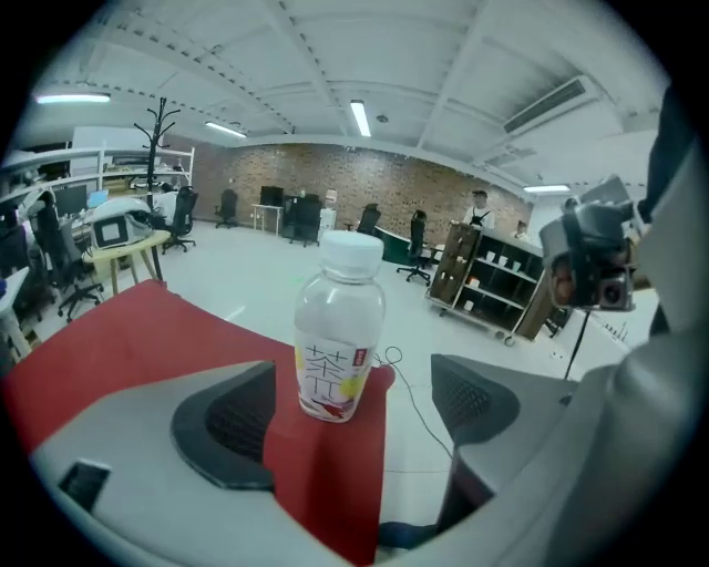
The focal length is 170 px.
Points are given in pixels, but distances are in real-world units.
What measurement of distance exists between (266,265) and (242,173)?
373.5cm

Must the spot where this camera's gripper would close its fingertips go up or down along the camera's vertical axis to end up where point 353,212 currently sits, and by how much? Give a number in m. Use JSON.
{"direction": "up", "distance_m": 1.819}

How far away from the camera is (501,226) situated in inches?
143.50

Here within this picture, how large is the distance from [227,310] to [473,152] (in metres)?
5.288

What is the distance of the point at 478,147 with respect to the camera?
2521 millimetres

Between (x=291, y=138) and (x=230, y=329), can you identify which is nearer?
(x=230, y=329)

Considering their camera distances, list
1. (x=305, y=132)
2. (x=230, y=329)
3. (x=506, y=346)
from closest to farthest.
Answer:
(x=230, y=329), (x=506, y=346), (x=305, y=132)

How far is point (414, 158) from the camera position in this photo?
342.1 centimetres

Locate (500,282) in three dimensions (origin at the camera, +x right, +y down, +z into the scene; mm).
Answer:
(1886, -9, 1793)

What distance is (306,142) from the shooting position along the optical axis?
131.77 inches

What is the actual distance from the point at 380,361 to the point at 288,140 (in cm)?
515.3

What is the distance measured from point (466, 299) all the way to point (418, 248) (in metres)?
1.381

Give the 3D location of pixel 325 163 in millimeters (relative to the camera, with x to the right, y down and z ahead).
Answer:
(-770, -2993, 3586)

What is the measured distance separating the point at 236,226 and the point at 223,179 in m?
1.627

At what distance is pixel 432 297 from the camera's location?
210.3 centimetres

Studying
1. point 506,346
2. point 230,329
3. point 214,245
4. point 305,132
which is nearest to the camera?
point 230,329

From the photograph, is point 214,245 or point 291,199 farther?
point 291,199

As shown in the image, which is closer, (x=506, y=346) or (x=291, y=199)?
(x=506, y=346)

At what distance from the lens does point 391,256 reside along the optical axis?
11.045 feet

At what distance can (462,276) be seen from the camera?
1.831 m

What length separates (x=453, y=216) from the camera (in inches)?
147.83

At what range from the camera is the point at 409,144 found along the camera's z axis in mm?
3272

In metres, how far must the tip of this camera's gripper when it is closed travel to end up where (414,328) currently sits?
1.755

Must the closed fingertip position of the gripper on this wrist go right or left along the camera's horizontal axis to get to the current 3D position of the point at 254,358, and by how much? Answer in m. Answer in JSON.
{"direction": "left", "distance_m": 0.138}

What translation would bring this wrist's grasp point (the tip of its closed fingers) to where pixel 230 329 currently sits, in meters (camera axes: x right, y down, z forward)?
(-0.195, 0.015, 0.101)

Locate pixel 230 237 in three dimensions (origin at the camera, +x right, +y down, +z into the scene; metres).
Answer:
(-2.760, -1.019, 3.114)

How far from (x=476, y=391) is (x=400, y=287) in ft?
8.439
